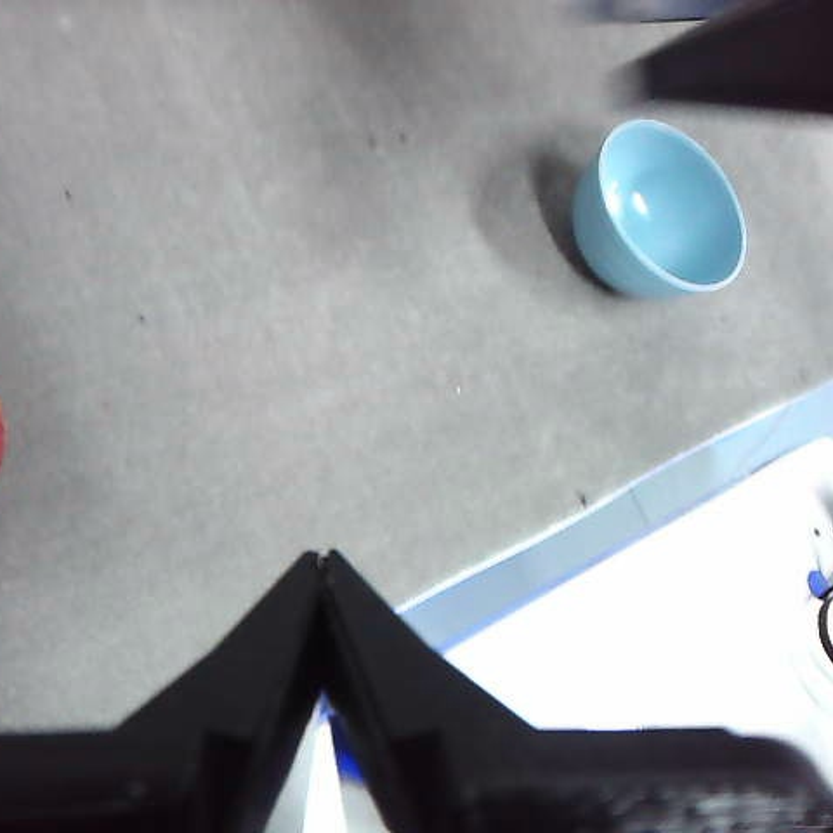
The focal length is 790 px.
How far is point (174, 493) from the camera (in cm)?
37.4
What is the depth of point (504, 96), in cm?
55.1
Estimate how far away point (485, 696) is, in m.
0.085
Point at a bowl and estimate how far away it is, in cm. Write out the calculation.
Location: (658, 209)
Edges: (571, 209), (741, 209)
Apparent size = 741 - 571 = 170 px
True size: about 11.8 cm
Distance = focal length * true size / apparent size = 790 * 11.8 / 170 = 54.8 cm
